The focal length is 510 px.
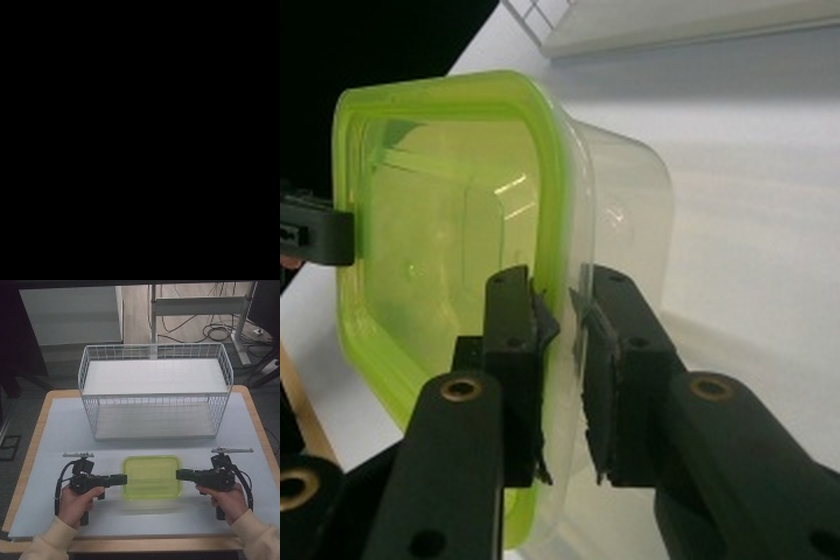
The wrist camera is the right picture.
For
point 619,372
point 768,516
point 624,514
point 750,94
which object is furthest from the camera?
point 750,94

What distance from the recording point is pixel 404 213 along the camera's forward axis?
0.199 metres

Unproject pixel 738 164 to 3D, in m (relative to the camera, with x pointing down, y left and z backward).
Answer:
(-0.048, -0.073, -0.217)

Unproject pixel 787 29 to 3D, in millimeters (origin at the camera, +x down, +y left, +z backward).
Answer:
(-111, -100, -233)

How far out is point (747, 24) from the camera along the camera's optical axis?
246mm

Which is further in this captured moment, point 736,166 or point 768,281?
point 736,166

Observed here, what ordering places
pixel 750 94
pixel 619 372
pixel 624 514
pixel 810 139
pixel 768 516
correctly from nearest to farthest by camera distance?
pixel 768 516 → pixel 619 372 → pixel 624 514 → pixel 810 139 → pixel 750 94

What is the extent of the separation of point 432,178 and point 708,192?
11.4 centimetres

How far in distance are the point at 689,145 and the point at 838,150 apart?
64mm

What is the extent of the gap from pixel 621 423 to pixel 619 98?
0.249 meters

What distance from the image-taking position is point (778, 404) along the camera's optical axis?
0.160m

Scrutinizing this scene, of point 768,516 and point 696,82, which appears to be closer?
point 768,516

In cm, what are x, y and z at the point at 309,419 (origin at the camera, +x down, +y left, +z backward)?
(9.3, 16.7, -32.2)

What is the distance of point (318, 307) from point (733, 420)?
40.0 cm

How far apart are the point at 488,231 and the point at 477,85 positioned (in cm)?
5.9

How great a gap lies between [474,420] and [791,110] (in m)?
0.204

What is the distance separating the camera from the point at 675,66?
274 millimetres

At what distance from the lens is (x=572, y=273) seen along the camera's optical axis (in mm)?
93

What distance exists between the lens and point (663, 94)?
0.880ft

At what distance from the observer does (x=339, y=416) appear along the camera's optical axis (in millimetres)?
300

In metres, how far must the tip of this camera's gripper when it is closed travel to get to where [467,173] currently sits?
0.082

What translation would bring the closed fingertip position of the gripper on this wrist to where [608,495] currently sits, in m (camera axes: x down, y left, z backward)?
(0.068, -0.018, -0.064)

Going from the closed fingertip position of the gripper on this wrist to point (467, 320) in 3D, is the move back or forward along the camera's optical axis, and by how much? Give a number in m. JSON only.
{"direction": "forward", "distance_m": 0.081}

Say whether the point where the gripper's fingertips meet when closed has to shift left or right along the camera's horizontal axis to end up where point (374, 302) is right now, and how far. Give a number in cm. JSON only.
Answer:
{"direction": "left", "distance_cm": 8.1}

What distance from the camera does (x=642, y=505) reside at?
16.8cm

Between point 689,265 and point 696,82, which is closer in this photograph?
point 689,265

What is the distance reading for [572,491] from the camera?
7.27 inches
